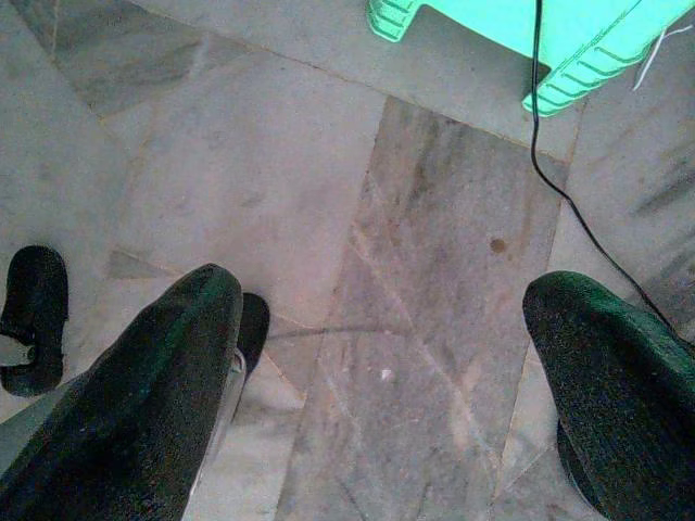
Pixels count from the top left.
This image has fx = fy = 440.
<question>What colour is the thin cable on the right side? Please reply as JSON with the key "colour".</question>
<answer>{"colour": "black"}</answer>
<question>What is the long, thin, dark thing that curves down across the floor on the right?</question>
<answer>a cable</answer>
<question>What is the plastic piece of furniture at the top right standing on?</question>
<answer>the stone-tiled floor</answer>
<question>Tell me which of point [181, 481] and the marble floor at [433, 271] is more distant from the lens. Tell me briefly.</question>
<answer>The marble floor at [433, 271] is the farther one.</answer>
